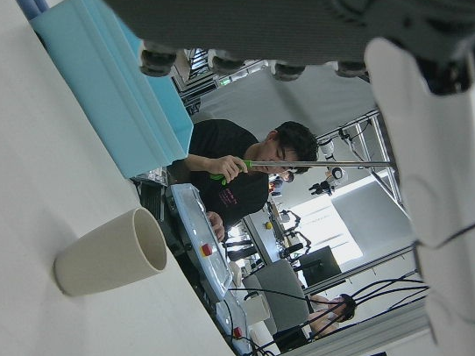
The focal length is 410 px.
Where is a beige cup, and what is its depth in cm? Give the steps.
Location: (110, 252)
Opposite edges: (97, 227), (120, 285)
Size in the image = √((120 − 97)² + (285 − 227)²) = 62 px
Physical size ≈ 6.9 cm
Distance = focal length × physical size ÷ size in the image = 410 × 6.9 ÷ 62 = 45.6 cm
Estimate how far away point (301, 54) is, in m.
0.093
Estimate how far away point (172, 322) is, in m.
0.680
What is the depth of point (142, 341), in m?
0.561
